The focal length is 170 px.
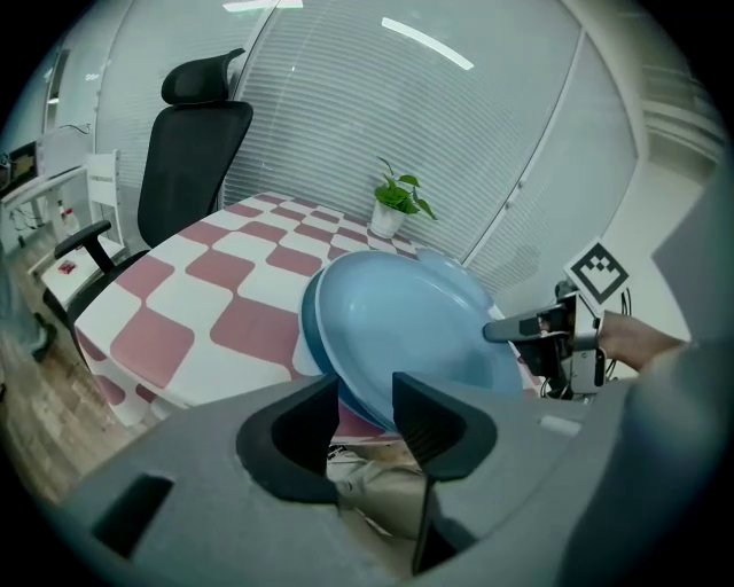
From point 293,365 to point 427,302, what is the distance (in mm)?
192

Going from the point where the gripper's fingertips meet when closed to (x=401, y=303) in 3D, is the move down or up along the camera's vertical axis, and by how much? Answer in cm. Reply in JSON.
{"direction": "up", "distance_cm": 3.6}

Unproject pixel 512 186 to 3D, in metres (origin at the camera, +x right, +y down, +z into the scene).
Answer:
(0.608, -0.439, 0.533)

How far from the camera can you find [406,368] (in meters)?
0.173

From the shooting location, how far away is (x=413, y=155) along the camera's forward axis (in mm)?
490

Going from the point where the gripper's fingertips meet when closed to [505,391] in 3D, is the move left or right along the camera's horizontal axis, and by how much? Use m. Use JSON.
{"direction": "right", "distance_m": 0.153}

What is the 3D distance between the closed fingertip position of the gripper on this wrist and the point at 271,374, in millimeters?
95

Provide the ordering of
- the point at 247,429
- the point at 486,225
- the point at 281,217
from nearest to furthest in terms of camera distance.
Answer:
1. the point at 247,429
2. the point at 281,217
3. the point at 486,225

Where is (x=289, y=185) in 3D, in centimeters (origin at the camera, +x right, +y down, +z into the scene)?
(-27.6, -37.6, 53.0)

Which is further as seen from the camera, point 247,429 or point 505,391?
point 505,391

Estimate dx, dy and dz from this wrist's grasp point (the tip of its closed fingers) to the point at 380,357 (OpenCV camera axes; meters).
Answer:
(0.005, 0.015, 0.060)

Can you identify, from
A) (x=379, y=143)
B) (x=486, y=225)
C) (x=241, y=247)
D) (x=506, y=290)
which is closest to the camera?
(x=241, y=247)

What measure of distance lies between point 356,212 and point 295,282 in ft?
1.573

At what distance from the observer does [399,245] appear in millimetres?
534

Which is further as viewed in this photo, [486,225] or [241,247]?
[486,225]

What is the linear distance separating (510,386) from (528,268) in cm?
103.3

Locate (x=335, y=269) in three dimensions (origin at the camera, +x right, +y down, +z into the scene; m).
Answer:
(-0.033, -0.021, 0.177)

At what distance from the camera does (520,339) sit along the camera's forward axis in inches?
6.35

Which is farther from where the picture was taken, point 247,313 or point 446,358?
point 446,358

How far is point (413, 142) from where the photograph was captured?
1.522 ft

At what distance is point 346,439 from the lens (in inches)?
5.11

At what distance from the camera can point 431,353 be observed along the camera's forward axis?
0.647ft

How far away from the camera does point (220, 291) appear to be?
16.5 centimetres

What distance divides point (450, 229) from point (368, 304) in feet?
2.103

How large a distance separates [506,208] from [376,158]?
57.1 centimetres

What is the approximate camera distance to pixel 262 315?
16.8 cm

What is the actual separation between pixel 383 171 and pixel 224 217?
1.641ft
